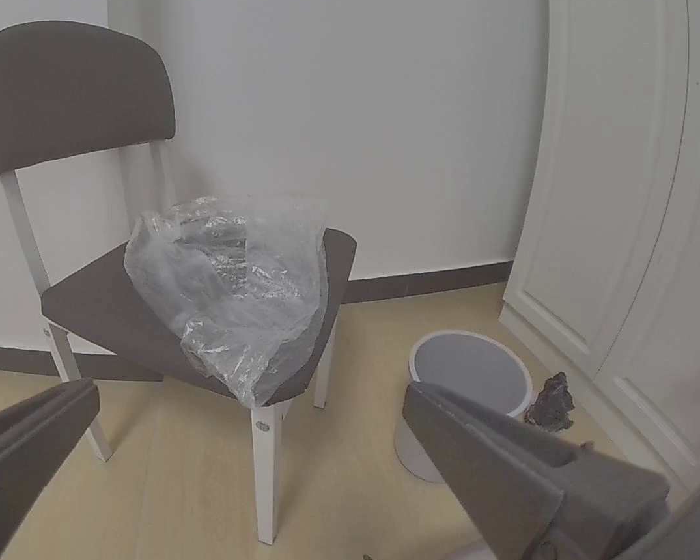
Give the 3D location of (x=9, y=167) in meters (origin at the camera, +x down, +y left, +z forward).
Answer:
(-0.122, 0.395, 0.247)

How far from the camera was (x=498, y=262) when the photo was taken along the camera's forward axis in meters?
1.35

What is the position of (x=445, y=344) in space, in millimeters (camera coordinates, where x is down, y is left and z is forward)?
(133, -200, 721)

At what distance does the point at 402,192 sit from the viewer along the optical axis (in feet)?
3.43

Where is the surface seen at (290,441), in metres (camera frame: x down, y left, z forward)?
(0.354, 0.113, 0.708)

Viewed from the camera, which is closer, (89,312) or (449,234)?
(89,312)

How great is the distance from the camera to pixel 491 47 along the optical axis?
2.986 ft

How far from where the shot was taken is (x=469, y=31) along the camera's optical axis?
2.825ft

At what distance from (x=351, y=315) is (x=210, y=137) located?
70.6 cm

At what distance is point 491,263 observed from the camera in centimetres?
133.4

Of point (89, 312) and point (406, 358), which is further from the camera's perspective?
point (406, 358)

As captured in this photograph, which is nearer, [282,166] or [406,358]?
[282,166]

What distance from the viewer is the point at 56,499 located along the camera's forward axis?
0.44 meters

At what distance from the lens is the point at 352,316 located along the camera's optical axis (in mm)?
1136

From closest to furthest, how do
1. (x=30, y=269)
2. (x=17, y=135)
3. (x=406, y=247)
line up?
(x=17, y=135), (x=30, y=269), (x=406, y=247)

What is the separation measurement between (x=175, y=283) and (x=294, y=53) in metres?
0.71

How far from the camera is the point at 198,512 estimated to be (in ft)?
1.73

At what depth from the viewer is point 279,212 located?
505 mm

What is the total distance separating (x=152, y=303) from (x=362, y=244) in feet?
2.76

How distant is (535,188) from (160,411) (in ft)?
3.77

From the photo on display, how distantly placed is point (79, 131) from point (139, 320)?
0.955 feet

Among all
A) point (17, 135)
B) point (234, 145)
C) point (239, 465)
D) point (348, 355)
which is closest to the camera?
point (17, 135)

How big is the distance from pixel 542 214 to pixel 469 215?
283 mm
